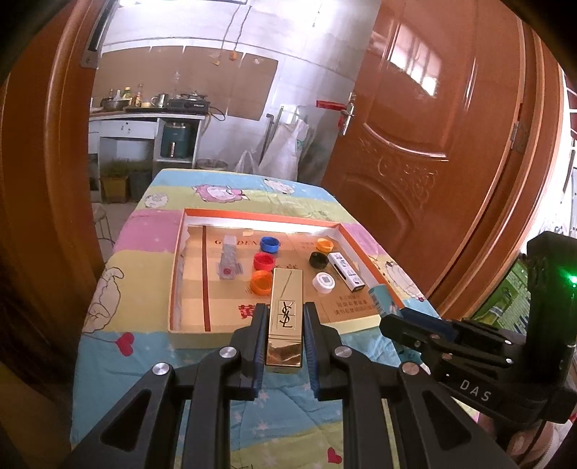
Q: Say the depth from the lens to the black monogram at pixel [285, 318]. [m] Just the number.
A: 0.111
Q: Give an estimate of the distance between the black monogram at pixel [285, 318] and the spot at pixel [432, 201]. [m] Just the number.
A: 0.699
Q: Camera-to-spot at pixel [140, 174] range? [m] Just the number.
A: 1.414
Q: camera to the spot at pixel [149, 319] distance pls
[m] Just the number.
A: 0.194
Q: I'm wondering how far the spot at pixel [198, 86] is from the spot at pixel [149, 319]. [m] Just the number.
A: 2.094
